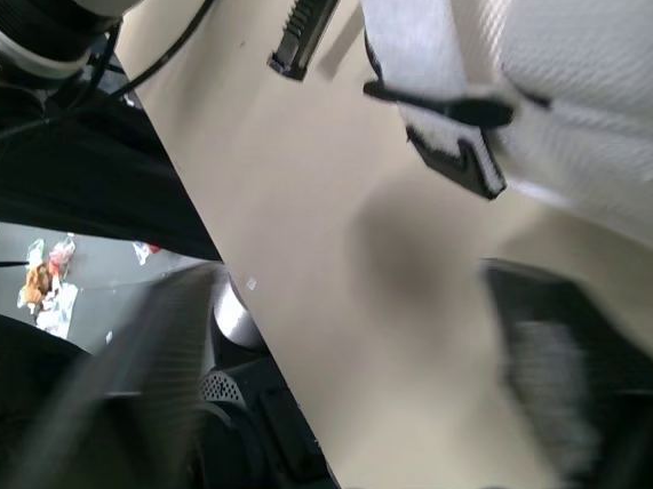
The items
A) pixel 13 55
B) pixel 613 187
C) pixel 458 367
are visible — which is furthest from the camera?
pixel 13 55

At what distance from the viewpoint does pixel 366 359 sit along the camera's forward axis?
0.144 metres

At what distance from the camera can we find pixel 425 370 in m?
0.129

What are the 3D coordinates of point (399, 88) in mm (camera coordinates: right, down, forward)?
(16, -34, 97)

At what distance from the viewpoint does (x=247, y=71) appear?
0.224 meters

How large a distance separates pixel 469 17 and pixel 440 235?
0.218 ft

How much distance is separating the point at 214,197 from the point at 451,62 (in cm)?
16.6

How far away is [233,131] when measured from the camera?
225 mm

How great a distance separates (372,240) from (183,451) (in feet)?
0.310

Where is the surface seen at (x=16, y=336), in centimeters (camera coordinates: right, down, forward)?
(-12.5, 3.7, 17.6)

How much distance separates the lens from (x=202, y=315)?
0.281 feet

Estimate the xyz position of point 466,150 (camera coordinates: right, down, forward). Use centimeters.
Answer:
(3.0, -2.0, 9.5)

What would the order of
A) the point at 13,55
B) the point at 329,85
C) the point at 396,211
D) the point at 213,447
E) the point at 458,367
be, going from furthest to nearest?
1. the point at 213,447
2. the point at 13,55
3. the point at 329,85
4. the point at 396,211
5. the point at 458,367

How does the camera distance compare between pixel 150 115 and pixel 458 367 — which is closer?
pixel 458 367

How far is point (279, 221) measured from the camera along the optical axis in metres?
0.187

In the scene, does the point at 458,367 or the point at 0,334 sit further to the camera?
the point at 0,334

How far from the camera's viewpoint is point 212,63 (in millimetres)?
252

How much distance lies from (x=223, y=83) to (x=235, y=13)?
4.2 cm

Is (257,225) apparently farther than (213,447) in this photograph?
No

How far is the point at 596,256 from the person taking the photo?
10.0 centimetres

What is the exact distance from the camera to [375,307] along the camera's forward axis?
0.477ft

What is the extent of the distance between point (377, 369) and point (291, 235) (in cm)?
6.5
